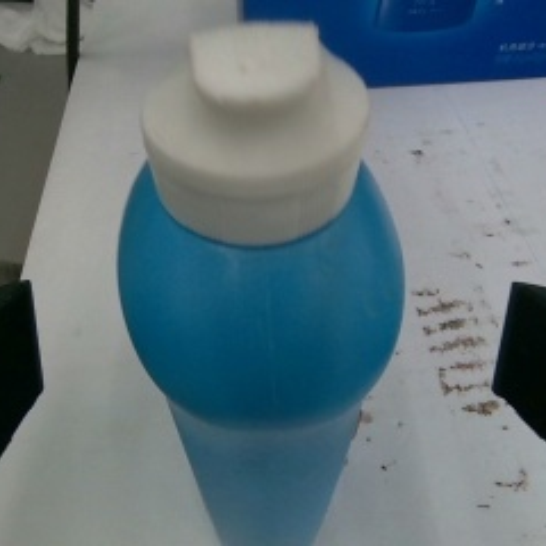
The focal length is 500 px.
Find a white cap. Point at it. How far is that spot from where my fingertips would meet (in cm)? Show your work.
Where the fingertips would meet: at (259, 301), depth ≈ 11.2 cm
White cap: at (253, 126), depth ≈ 5.7 cm
Ahead = object depth - fingertip depth = 5.7 - 11.2 = -5.5 cm
Right of the fingertips ≈ -0.5 cm
Down from the fingertips ≈ -2.3 cm
Straight-line distance = √(ahead² + right² + down²) = √((-5.5)² + (-0.5)² + (-2.3)²) = 6.0 cm
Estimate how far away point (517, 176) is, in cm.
31.8
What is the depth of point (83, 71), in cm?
42.8
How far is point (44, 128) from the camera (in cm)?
147.0
